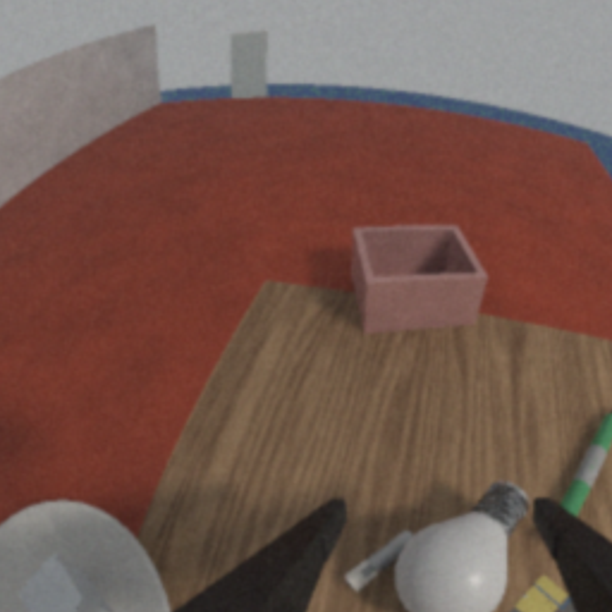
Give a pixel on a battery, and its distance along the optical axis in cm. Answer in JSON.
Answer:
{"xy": [378, 562], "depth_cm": 19.8}

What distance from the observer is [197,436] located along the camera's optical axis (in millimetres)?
285

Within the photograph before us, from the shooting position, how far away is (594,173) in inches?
25.60

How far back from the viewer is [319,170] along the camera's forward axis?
60.7 cm

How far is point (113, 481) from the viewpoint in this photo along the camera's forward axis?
263mm

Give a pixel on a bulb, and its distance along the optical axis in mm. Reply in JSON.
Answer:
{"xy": [462, 562], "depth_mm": 154}

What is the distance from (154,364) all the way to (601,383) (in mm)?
359

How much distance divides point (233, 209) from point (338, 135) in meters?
0.303

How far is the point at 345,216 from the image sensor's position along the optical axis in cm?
49.8

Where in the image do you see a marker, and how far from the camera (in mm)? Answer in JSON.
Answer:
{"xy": [591, 462], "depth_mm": 221}

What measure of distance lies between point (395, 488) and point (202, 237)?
34.8 cm

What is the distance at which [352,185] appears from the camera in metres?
0.564

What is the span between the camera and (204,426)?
0.952 ft

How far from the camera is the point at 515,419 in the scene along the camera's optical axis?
10.62 inches

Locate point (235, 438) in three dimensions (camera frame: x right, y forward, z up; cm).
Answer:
(-4.9, 28.1, -8.4)

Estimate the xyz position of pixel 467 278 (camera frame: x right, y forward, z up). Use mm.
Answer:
(120, 315, 23)

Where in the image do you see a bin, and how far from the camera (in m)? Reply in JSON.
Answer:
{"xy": [414, 292], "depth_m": 0.322}
